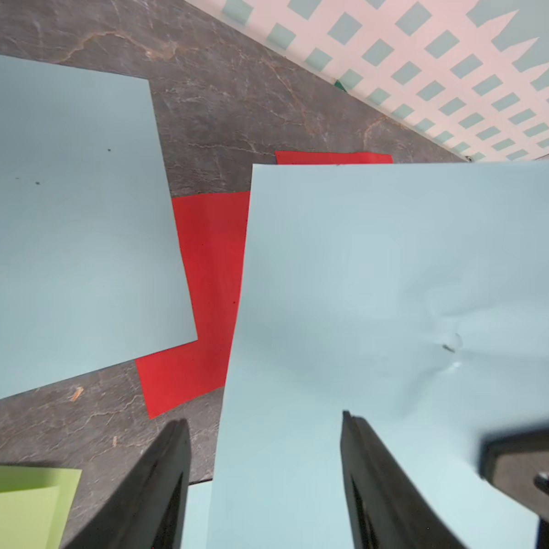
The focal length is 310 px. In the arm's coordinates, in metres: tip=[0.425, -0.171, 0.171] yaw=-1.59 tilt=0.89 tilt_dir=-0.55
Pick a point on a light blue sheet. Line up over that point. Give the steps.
Light blue sheet: at (392, 258)
Spot straight below the gripper: (148, 393)
Gap right in the picture ~ 0.064 m
Gap up in the picture ~ 0.062 m
Picture right, in the arm's axes = (cos(yaw), sin(yaw)) = (cos(-1.59), sin(-1.59)) = (-0.019, -1.000)
Picture up, in the arm's axes = (-sin(yaw), cos(yaw)) = (1.000, -0.019)
Move = gap right * picture right + gap up * picture up = 0.064 * (-0.019, -1.000) + 0.062 * (1.000, -0.019) = (0.061, -0.065) m
Target = tip + move = (0.425, -0.171) + (0.061, -0.065) = (0.486, -0.236) m
Length of the move = sqrt(0.061**2 + (-0.065)**2) = 0.089 m
Lined up already (within 0.02 m)? 0.089 >= 0.02, so no
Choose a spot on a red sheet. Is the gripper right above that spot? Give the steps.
Red sheet: at (181, 372)
Spot straight below the gripper: (148, 393)
Gap right in the picture ~ 0.023 m
Gap up in the picture ~ 0.012 m
Picture right, in the arm's axes = (cos(yaw), sin(yaw)) = (cos(-1.59), sin(-1.59)) = (-0.019, -1.000)
Picture up, in the arm's axes = (-sin(yaw), cos(yaw)) = (1.000, -0.019)
Move = gap right * picture right + gap up * picture up = 0.023 * (-0.019, -1.000) + 0.012 * (1.000, -0.019) = (0.012, -0.023) m
Target = tip + move = (0.425, -0.171) + (0.012, -0.023) = (0.437, -0.194) m
Length of the move = sqrt(0.012**2 + (-0.023)**2) = 0.026 m
Lined up (within 0.02 m)? 0.026 >= 0.02, so no
